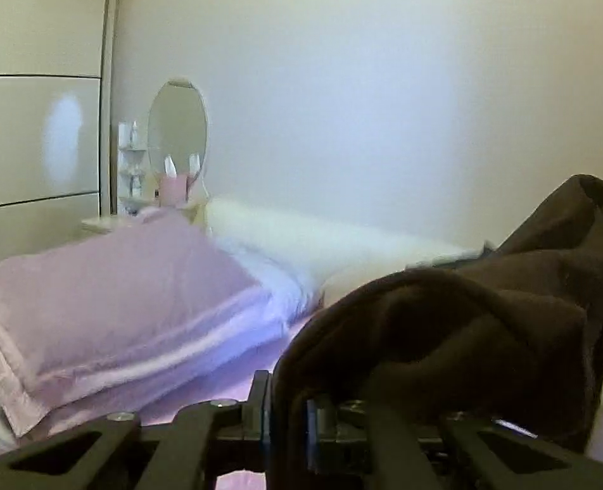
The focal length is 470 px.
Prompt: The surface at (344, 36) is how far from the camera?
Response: 156.1 cm

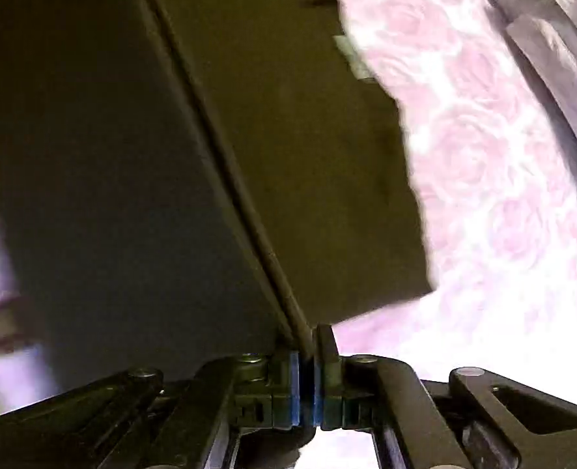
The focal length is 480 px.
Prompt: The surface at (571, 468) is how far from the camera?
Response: 5.4 cm

